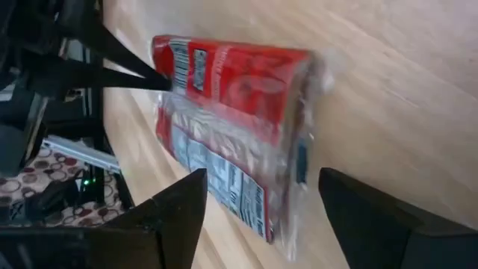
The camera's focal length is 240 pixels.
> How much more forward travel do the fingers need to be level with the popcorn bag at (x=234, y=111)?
0.035 m
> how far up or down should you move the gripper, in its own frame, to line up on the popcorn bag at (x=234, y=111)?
0.021 m up
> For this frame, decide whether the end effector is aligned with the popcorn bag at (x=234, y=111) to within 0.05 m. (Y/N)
Y
